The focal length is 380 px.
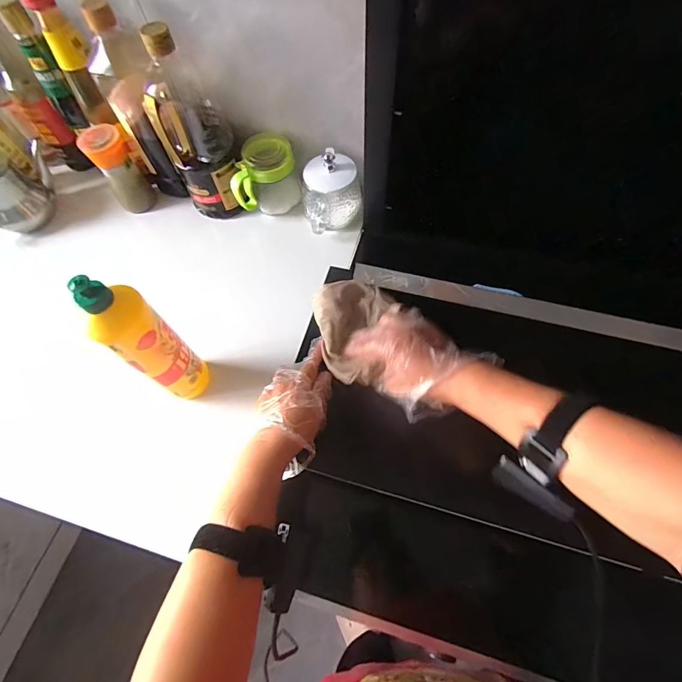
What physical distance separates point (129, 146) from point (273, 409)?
0.541m

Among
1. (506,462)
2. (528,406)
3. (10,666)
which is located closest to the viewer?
(528,406)

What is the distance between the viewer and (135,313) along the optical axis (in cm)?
36.0

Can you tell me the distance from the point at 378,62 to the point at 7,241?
688 mm

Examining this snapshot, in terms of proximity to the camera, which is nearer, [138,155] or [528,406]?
[528,406]

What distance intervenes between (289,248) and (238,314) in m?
0.142

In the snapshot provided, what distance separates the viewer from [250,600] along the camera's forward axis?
0.298m

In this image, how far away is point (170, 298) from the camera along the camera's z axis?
0.620 meters

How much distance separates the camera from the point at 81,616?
1.253m

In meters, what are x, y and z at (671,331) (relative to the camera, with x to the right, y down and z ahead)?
(0.402, -0.012, 0.457)

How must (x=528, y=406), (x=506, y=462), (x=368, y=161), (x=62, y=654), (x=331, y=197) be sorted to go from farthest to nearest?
(x=62, y=654)
(x=331, y=197)
(x=368, y=161)
(x=506, y=462)
(x=528, y=406)

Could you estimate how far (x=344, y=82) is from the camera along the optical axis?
1.684 feet

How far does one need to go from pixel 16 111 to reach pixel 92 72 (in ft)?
0.942

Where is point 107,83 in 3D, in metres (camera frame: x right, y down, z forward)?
(-0.330, -0.365, 0.532)

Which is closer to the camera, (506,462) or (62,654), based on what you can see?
(506,462)

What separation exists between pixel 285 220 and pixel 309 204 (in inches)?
2.40

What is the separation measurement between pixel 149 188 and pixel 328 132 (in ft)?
1.103

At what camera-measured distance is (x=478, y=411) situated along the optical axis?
0.348 metres

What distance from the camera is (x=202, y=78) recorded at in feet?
1.874

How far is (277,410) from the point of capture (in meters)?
0.390

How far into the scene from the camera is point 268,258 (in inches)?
25.52

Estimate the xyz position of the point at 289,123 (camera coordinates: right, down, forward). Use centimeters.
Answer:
(-8.4, -35.3, 61.2)

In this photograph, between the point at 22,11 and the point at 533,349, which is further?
the point at 533,349
